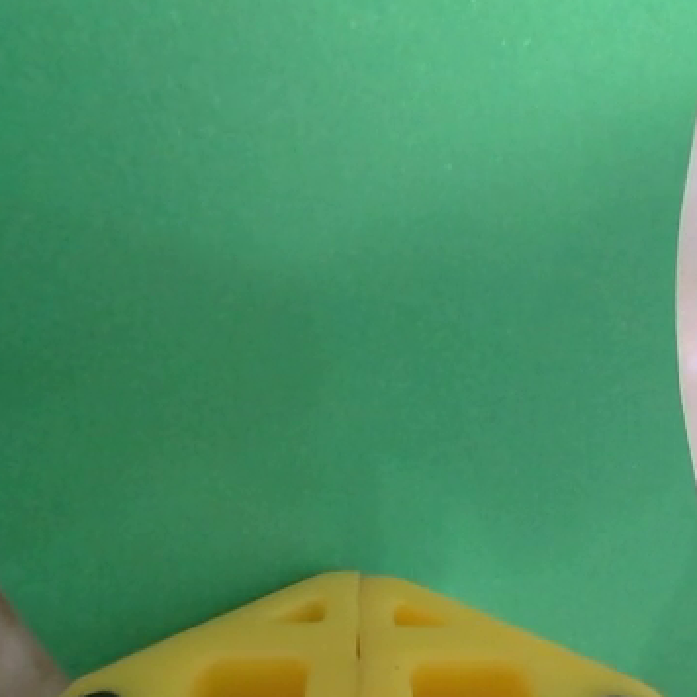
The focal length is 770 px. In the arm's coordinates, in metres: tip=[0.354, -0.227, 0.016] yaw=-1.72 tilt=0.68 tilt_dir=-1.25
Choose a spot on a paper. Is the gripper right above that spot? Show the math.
Paper: at (327, 249)
Going straight down, the gripper lands at: (352, 609)
Error right in the image ≈ -0.004 m
Error up in the image ≈ 0.044 m
Image right, in the arm's axes = (cos(yaw), sin(yaw)) = (cos(-1.72), sin(-1.72)) = (-0.149, -0.989)
Image up, in the arm's axes = (-sin(yaw), cos(yaw)) = (0.989, -0.149)
Move = error right * image right + error up * image up = -0.004 * (-0.149, -0.989) + 0.044 * (0.989, -0.149) = (0.044, -0.003) m
Goal = tip + move = (0.354, -0.227) + (0.044, -0.003) = (0.398, -0.230) m
Distance to move = sqrt(0.044^2 + (-0.003)^2) = 0.044 m
Lined up (within 0.02 m)? 0.044 >= 0.02, so no
